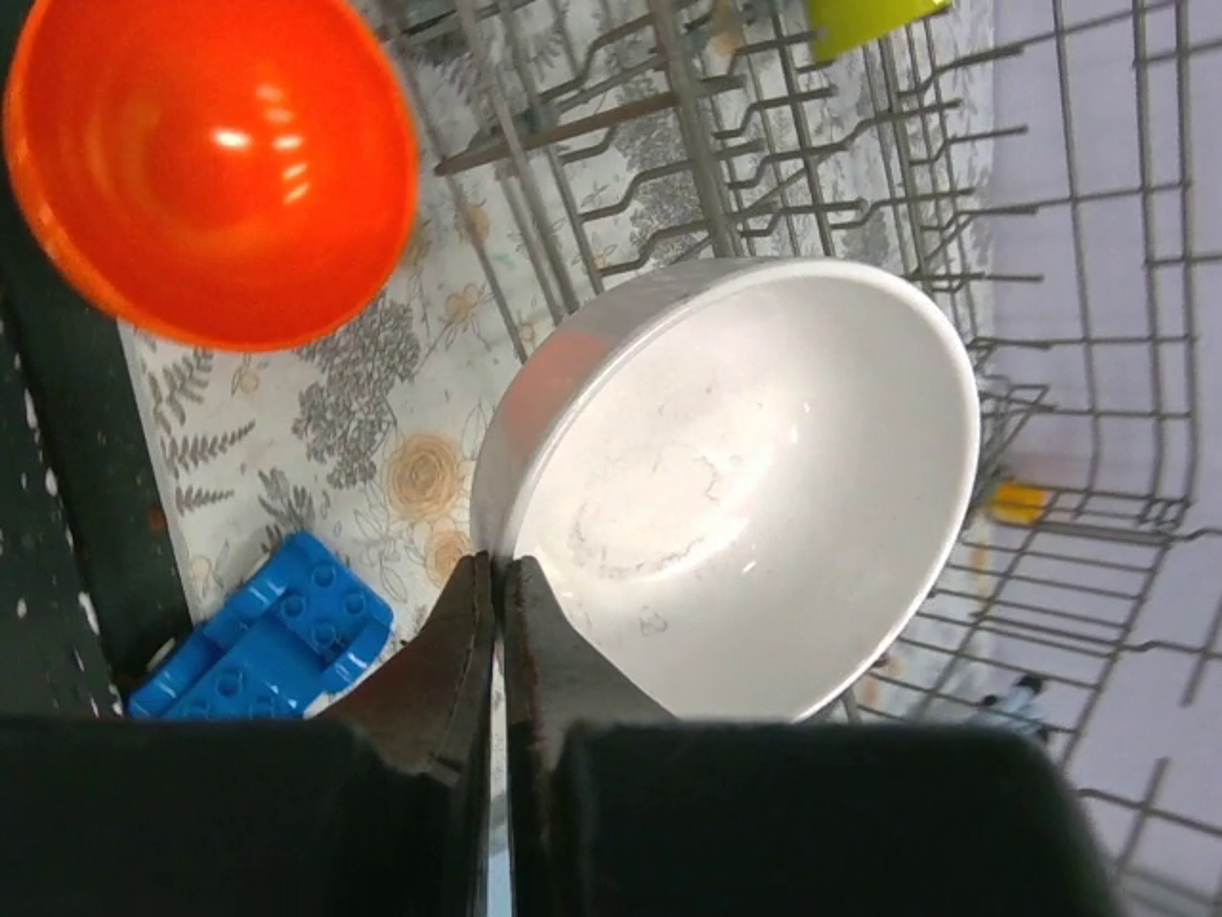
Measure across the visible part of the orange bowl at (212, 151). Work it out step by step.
Actual size ≈ 11.4 cm
Opposite edges: (10, 174), (415, 174)
Size in the image = 415 − 10 = 405 px
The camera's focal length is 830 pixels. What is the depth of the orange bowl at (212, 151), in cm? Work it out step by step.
Distance = focal length × actual size ÷ size in the image = 830 × 11.4 ÷ 405 = 23.4 cm
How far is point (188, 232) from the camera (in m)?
0.253
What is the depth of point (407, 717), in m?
0.076
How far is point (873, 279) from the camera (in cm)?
14.5
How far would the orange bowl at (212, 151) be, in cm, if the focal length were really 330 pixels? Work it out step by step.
Distance = focal length × actual size ÷ size in the image = 330 × 11.4 ÷ 405 = 9.3 cm
